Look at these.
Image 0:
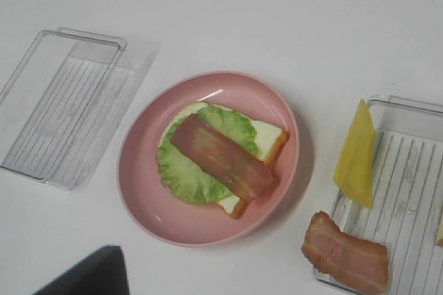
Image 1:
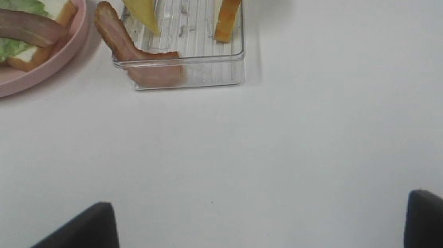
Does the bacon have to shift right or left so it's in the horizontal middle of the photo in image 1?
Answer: right
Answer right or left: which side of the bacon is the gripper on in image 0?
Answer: left
